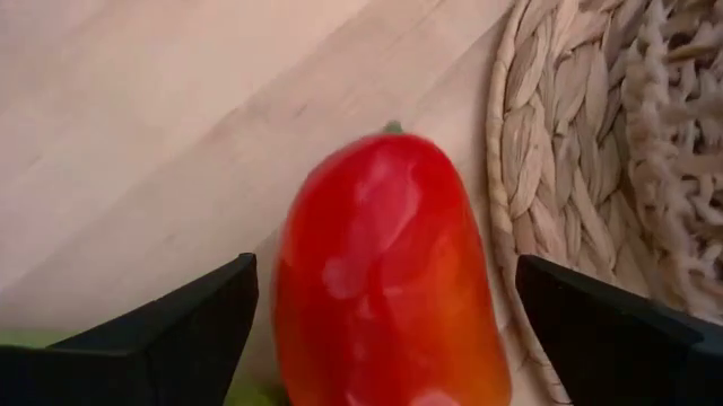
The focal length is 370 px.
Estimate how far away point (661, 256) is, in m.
0.14
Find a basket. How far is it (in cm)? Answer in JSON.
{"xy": [606, 107], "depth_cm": 16.0}
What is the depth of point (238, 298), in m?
0.09
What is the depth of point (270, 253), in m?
0.13
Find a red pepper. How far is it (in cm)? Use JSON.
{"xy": [388, 342], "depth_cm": 8.1}
